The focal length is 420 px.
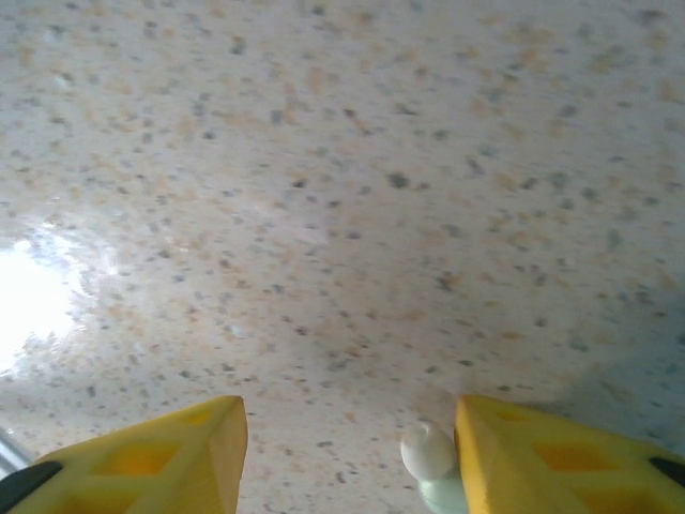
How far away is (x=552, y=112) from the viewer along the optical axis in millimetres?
74

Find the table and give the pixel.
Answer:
(344, 215)

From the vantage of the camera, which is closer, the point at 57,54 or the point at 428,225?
the point at 428,225

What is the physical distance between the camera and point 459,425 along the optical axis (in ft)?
0.294

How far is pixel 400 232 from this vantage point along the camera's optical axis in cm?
9.1

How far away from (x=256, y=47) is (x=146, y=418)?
12.5cm

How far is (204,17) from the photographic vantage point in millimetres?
92

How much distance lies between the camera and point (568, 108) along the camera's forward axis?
0.240 ft

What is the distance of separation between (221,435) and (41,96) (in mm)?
107

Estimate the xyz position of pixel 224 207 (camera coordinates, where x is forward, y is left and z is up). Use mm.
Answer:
(106, 30, 14)

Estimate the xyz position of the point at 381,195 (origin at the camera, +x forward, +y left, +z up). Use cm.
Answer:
(9.0, -0.8, 1.4)

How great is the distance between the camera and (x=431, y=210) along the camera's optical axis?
0.088 meters

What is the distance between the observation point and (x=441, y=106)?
0.264ft

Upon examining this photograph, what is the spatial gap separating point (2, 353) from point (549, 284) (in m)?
0.199

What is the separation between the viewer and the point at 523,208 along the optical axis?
81 mm

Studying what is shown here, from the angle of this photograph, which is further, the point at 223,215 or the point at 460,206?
the point at 223,215

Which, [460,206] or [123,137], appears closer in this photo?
[460,206]

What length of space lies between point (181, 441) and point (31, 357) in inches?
5.09
